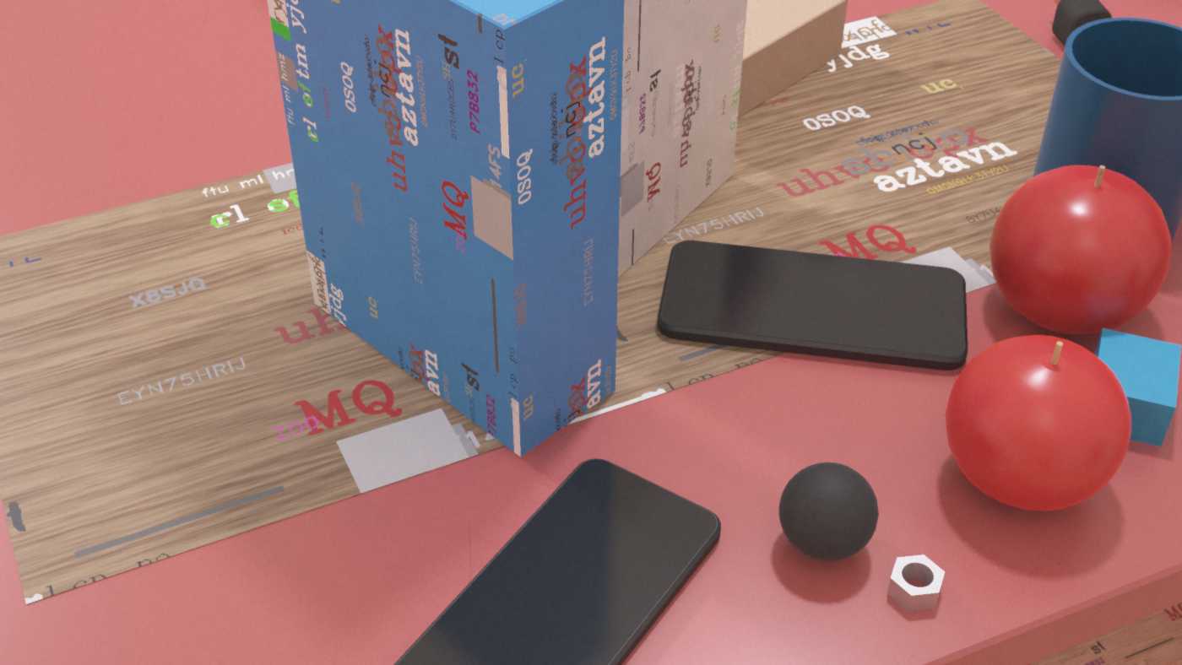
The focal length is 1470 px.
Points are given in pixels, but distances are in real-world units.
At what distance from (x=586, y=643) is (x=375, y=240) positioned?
20.1 centimetres

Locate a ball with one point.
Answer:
(828, 511)

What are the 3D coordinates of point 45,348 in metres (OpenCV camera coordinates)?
(-0.257, 0.007, 0.695)

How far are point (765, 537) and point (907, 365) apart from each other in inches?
5.02

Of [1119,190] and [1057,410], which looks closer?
[1057,410]

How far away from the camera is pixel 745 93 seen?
0.84 metres

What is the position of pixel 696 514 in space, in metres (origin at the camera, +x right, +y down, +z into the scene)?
(0.044, 0.075, 0.609)

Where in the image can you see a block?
(1144, 380)

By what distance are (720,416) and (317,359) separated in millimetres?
190

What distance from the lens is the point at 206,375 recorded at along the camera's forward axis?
0.68m

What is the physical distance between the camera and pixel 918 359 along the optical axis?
683 mm

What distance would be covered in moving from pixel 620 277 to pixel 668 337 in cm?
5.2

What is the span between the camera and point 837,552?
0.58 m

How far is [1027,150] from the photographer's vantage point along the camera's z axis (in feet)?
2.70

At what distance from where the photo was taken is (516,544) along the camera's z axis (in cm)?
59.6

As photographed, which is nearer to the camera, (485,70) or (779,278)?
(485,70)

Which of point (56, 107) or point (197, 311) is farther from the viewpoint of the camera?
point (56, 107)

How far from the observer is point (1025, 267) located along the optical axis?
2.205ft

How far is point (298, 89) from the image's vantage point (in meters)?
0.63
